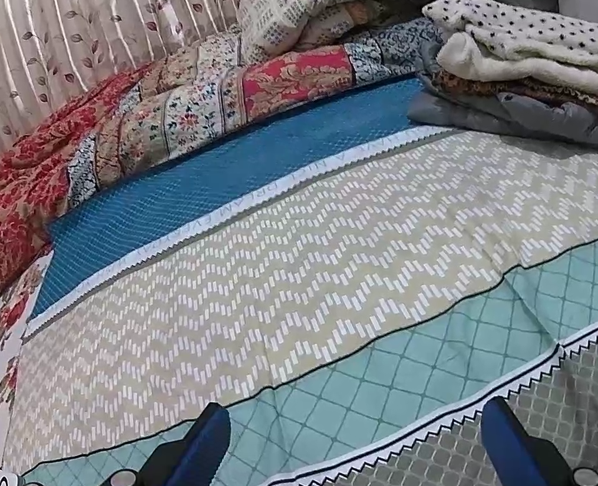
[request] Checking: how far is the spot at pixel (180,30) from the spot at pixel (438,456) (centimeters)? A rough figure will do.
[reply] 152 cm.
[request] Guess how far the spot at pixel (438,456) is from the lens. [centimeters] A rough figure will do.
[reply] 19 cm.
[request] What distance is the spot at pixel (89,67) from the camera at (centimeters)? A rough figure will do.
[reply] 113 cm.
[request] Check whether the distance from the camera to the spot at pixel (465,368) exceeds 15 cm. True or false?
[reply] True.
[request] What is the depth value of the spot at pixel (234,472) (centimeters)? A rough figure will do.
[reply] 24 cm.
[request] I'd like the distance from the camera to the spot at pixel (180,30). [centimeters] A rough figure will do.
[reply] 120 cm.
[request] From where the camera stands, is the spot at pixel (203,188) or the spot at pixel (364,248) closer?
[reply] The spot at pixel (364,248).
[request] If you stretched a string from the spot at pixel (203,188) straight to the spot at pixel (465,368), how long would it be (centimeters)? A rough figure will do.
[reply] 54 cm.
